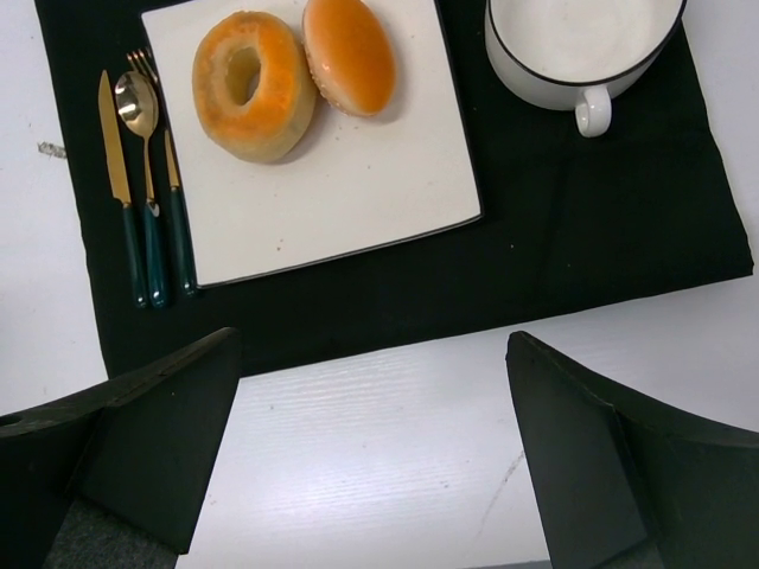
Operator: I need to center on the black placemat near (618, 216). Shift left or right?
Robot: right
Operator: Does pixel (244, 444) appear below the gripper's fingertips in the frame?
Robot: yes
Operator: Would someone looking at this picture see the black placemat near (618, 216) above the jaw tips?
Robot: yes
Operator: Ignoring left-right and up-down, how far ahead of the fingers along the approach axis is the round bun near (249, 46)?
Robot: 23.3 cm
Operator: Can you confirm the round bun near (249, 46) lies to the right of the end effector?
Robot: no
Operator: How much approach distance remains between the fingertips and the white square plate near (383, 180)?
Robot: 17.8 cm
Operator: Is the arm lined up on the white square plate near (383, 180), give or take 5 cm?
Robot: no
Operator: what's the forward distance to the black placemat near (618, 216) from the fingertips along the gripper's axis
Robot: 14.1 cm
